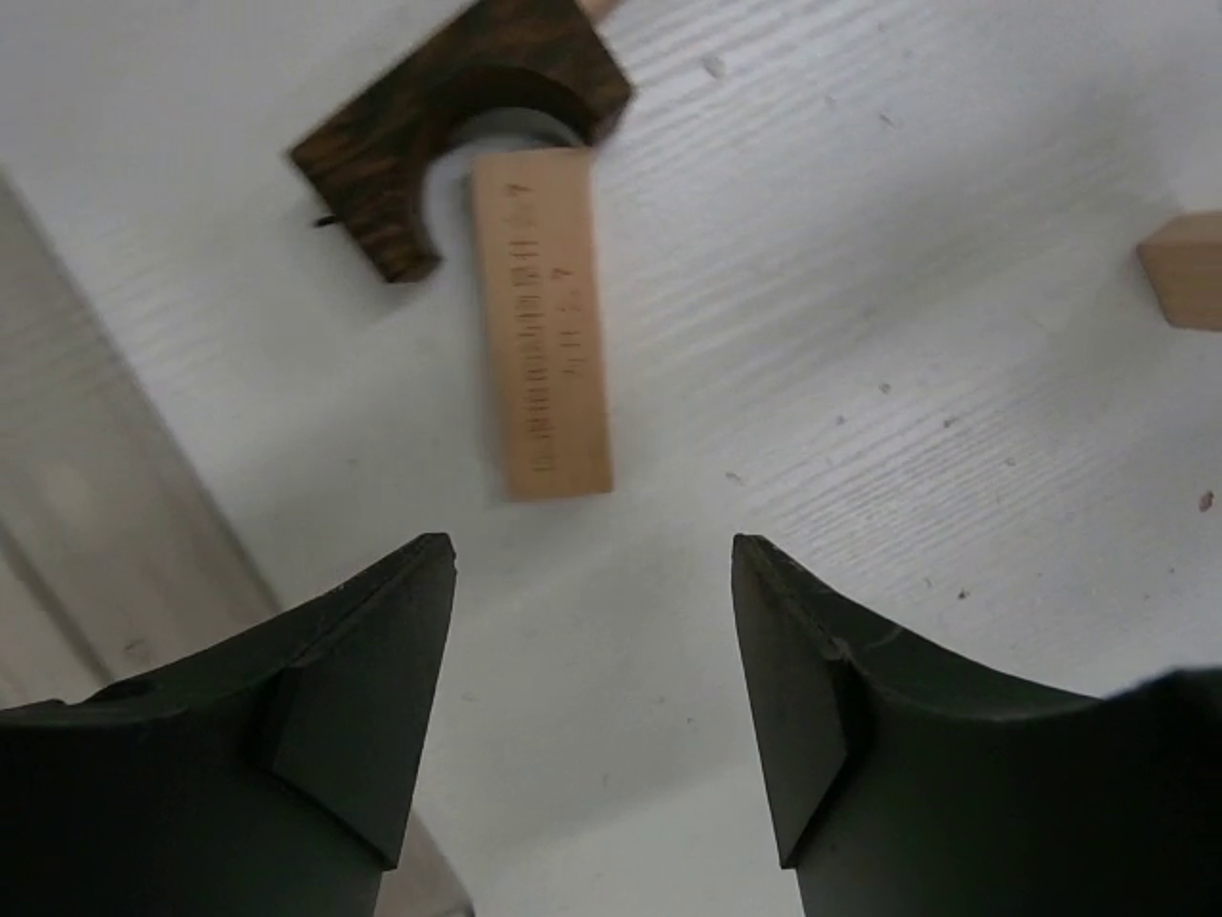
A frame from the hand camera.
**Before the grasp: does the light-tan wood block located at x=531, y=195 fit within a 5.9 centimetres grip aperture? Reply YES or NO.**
YES

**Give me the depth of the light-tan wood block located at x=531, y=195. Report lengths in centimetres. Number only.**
15.4

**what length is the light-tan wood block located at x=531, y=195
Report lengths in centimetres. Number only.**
7.3

